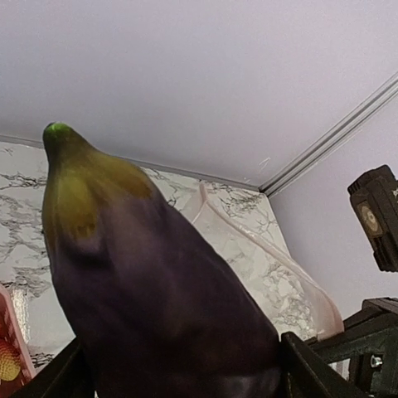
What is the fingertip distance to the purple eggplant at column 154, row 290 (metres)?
0.044 metres
